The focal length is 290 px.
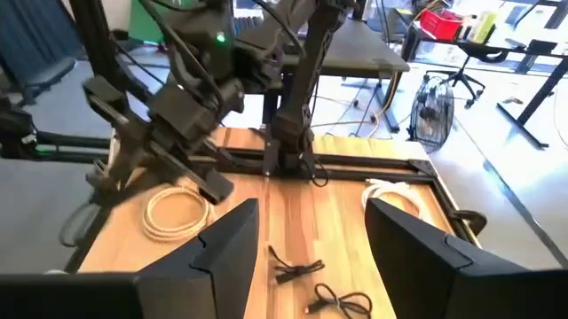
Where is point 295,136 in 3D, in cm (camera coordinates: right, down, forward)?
(1.5, -5.2, 64.0)

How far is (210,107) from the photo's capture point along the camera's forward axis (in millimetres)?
327

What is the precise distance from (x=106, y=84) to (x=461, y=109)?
139.94 inches

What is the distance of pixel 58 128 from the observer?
202.6 centimetres

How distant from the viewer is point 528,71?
156.99 inches

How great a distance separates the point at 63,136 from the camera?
2.281 feet

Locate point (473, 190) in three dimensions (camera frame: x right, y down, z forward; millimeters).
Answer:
(1377, 230, 2130)

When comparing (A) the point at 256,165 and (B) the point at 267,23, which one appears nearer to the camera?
(B) the point at 267,23

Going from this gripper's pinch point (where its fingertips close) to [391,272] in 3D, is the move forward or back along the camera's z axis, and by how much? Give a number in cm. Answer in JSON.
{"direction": "back", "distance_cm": 2.4}

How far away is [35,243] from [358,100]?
2.658m

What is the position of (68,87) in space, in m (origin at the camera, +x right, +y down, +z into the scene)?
(-1.890, -0.626, 2.434)

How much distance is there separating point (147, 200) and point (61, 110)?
2196 millimetres

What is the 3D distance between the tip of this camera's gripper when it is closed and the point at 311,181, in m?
0.603

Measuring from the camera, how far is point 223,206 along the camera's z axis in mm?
620

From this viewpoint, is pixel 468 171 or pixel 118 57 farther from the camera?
pixel 468 171

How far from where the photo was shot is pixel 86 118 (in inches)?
84.33

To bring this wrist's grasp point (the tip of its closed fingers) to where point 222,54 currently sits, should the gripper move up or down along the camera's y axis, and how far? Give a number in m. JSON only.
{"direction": "up", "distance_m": 0.133}

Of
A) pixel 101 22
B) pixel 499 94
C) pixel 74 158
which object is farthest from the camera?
pixel 499 94

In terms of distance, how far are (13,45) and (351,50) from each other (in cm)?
258.9

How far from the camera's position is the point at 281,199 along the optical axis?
653mm

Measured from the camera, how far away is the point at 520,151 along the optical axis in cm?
262.4

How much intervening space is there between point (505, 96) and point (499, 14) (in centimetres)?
170.6

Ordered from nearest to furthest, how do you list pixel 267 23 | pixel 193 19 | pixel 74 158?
pixel 193 19, pixel 267 23, pixel 74 158

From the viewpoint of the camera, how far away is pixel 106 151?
0.688 meters

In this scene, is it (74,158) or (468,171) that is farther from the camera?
(468,171)

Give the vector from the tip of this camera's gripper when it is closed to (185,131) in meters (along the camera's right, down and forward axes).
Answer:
(-0.115, -0.047, 0.178)

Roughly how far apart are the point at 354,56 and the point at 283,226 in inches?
27.10
